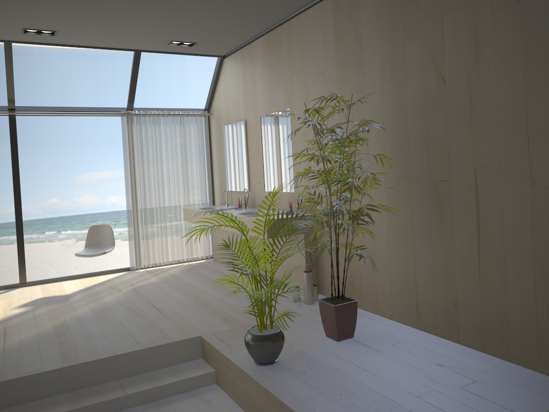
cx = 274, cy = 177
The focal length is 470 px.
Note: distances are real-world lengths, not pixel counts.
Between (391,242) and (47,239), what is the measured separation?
14075mm

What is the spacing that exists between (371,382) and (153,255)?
4251 millimetres

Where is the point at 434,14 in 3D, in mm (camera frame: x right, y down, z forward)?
(1072, -1093, 3179)

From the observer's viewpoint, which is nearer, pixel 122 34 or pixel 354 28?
pixel 354 28

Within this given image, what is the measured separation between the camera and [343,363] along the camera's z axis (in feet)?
9.68

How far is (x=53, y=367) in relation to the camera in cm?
314

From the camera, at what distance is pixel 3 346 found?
361cm

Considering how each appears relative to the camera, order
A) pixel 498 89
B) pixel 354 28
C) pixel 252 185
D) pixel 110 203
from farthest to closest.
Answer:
1. pixel 110 203
2. pixel 252 185
3. pixel 354 28
4. pixel 498 89

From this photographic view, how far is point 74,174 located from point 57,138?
126 cm

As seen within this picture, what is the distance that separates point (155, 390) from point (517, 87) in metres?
2.94

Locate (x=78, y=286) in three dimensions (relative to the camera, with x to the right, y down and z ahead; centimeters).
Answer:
(-229, 127, 553)

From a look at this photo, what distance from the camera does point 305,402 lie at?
8.17ft

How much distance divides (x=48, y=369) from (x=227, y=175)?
11.7ft

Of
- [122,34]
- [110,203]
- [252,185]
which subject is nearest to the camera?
[122,34]

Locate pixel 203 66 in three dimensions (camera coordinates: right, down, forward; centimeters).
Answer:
(-249, -389, 1660)

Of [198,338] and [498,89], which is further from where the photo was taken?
[198,338]

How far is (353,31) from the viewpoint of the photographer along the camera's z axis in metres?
3.93

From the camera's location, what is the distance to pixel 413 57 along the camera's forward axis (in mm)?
3362

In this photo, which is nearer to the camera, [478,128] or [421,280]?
[478,128]

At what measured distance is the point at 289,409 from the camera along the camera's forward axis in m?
2.44

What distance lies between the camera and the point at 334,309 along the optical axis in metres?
3.28

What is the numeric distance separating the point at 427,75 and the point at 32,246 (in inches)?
580

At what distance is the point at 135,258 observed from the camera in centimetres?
625
